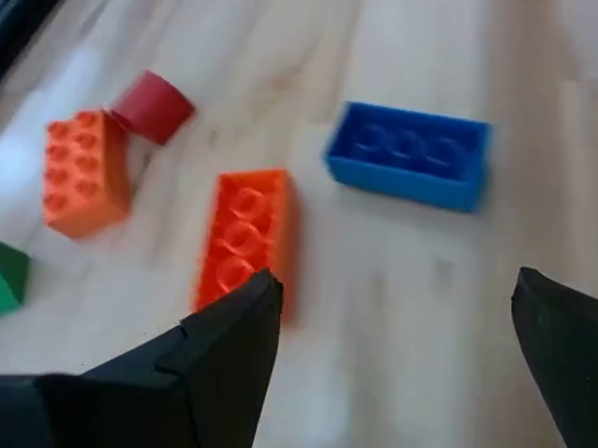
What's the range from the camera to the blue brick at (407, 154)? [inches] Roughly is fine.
7
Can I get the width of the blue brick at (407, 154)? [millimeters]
37
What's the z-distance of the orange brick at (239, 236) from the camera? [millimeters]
169
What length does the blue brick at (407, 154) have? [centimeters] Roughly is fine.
7
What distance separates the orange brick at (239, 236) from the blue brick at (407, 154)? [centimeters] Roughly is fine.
8
